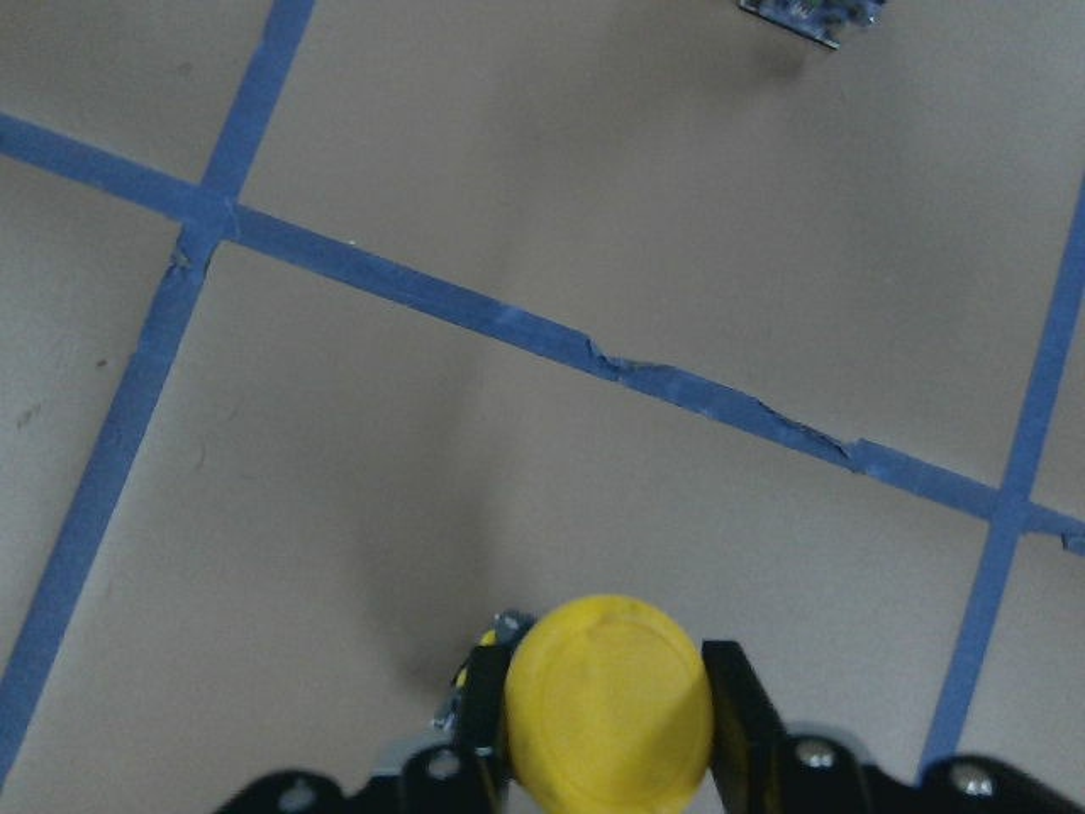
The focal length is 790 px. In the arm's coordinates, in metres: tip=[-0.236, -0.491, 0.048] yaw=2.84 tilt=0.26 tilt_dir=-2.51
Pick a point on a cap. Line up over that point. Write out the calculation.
Cap: at (607, 723)
Where the gripper would land: (605, 693)
Gap right in the picture ≈ -0.005 m
Gap up in the picture ≈ 0.002 m
Picture right, in the arm's axes = (cos(yaw), sin(yaw)) = (cos(2.84), sin(2.84)) = (-0.955, 0.297)
Picture up, in the arm's axes = (-sin(yaw), cos(yaw)) = (-0.297, -0.955)
Move = gap right × picture right + gap up × picture up = -0.005 × (-0.955, 0.297) + 0.002 × (-0.297, -0.955) = (0.004, -0.003) m
New position = tip + move = (-0.236, -0.491) + (0.004, -0.003) = (-0.232, -0.494) m
Distance to move = √(0.004² + (-0.003)²) = 0.005 m
Already lined up (within 0.02 m)? 0.005 < 0.02, so yes
